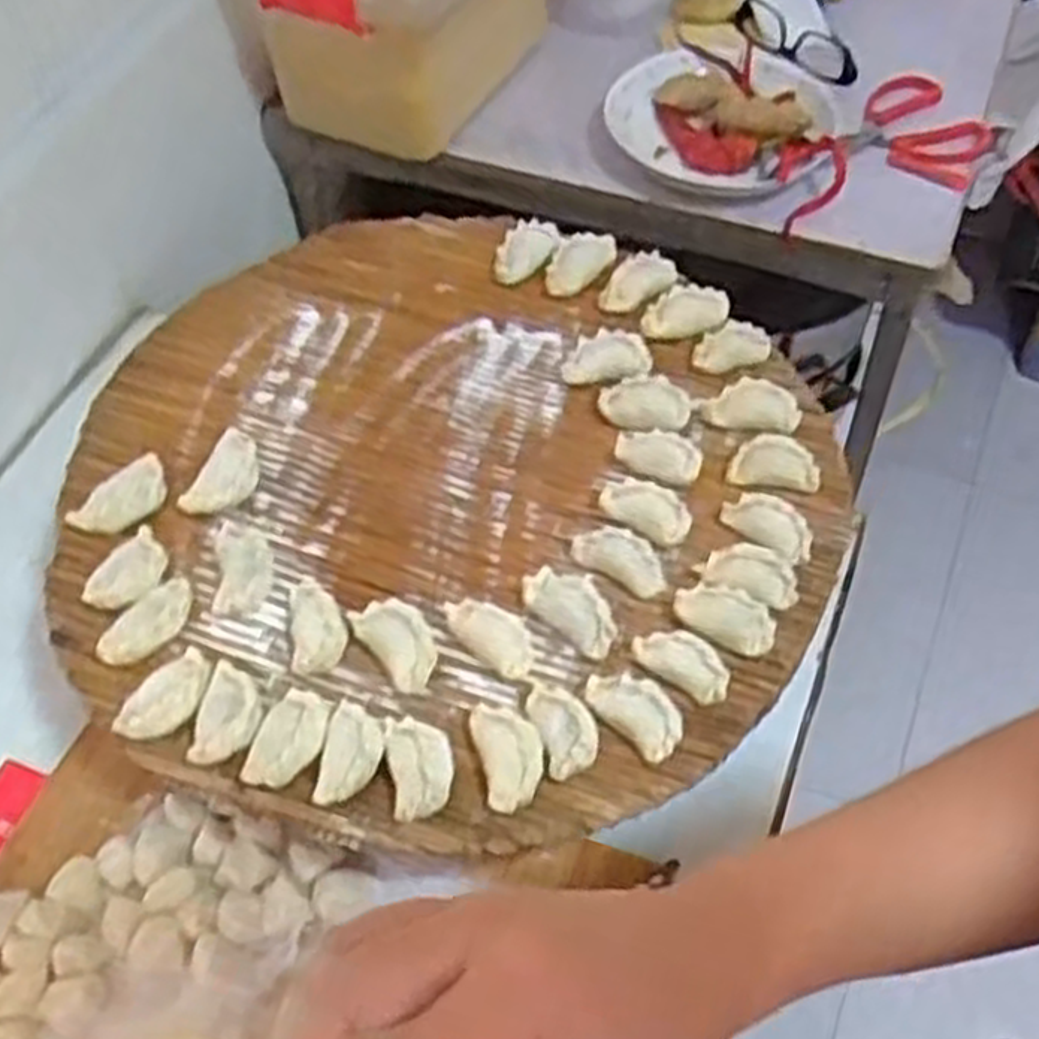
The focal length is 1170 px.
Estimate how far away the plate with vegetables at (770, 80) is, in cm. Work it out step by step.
Edge pixels: (600, 110), (834, 128)
Physical span ≈ 20.6 cm
Apparent span = √((834 - 600)² + (128 - 110)²) = 235 px
Distance from the camera = focal length × physical span / apparent span = 1170 × 20.6 / 235 = 102.6 cm
